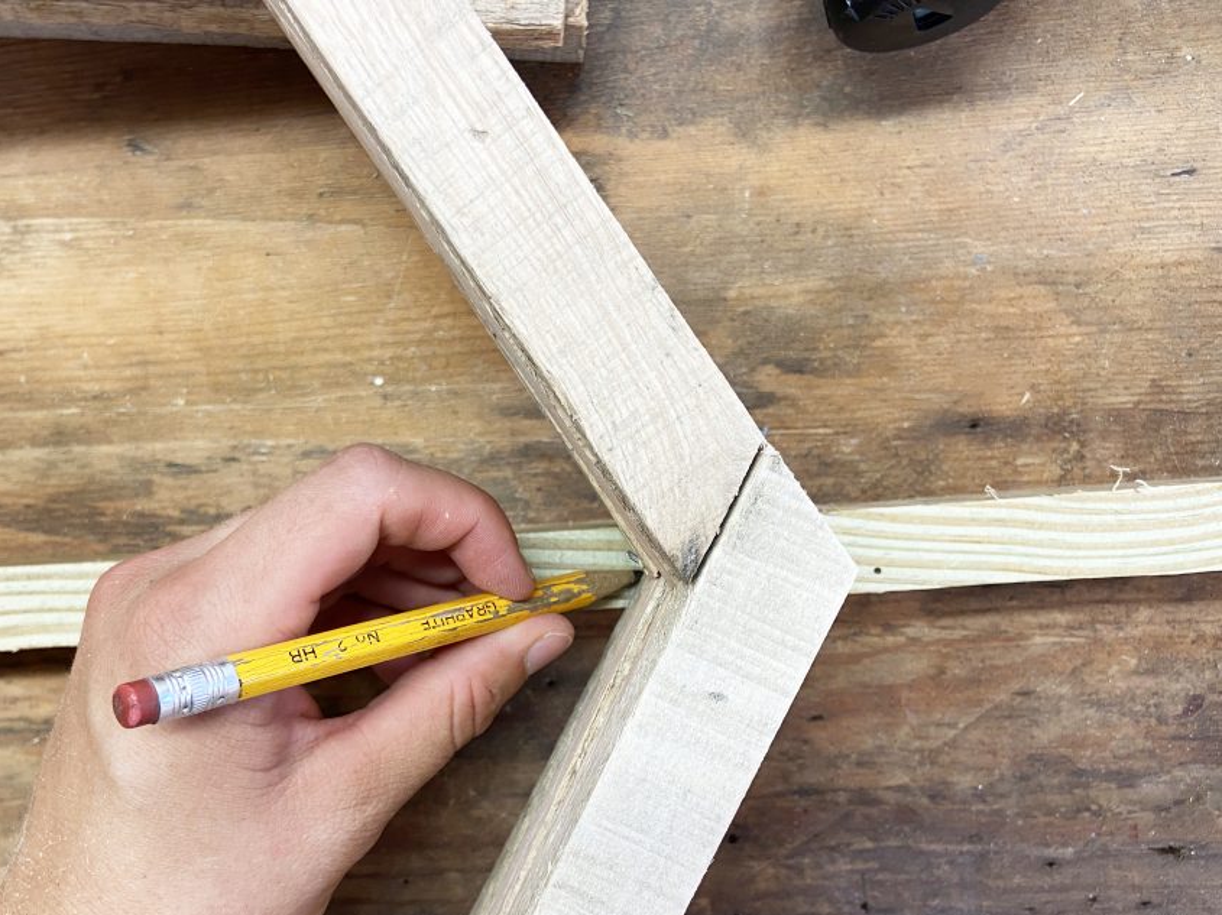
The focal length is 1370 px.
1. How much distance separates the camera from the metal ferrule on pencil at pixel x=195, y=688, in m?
Roughly 0.229m from the viewpoint.
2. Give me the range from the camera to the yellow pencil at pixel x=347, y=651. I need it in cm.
Roughly 24.0cm.
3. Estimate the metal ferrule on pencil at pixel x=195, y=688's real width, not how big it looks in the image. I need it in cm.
Around 0.8cm, I'd say.
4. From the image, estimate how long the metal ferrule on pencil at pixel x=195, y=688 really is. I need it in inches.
That's around 0.6in.
